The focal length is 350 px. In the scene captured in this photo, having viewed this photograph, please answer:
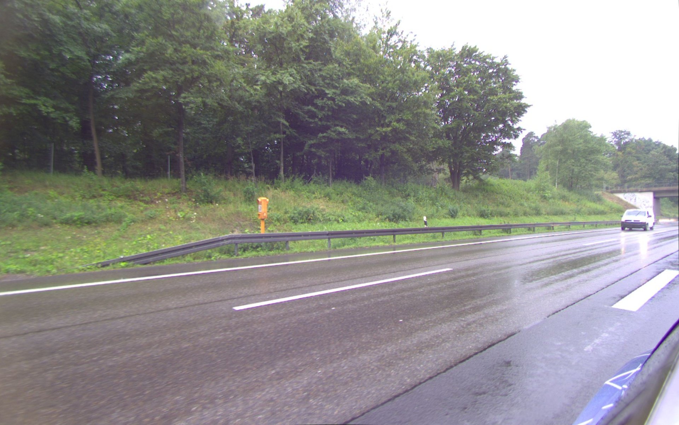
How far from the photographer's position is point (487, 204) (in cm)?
3118

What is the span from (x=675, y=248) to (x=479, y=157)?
23586 mm

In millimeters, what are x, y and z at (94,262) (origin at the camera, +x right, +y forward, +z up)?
(-6364, 9297, -1376)

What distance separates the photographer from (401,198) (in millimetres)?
22133

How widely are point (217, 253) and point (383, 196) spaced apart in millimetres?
14505

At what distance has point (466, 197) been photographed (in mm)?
30829

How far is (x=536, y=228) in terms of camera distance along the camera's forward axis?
88.7ft

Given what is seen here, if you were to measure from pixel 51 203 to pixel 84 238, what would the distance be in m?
2.71

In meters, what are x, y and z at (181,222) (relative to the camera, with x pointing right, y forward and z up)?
(-5.89, 13.51, -0.54)

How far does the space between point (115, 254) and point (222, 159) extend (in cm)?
2628

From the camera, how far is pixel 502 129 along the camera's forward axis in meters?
34.2

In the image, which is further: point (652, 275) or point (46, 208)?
point (46, 208)

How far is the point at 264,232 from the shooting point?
46.1 feet

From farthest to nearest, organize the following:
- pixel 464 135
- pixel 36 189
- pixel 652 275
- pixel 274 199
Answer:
pixel 464 135 → pixel 274 199 → pixel 36 189 → pixel 652 275

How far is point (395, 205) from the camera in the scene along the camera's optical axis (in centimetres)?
2152

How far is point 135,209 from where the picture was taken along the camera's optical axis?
1334cm

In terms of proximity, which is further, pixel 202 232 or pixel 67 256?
pixel 202 232

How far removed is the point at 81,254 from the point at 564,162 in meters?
60.8

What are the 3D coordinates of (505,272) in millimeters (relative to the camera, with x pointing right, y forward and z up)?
(4123, 8464, -1473)

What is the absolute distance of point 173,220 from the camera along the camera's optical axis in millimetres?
13485

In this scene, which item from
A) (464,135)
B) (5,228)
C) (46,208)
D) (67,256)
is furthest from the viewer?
(464,135)

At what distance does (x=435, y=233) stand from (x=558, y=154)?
4548cm

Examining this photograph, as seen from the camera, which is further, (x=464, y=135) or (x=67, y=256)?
(x=464, y=135)
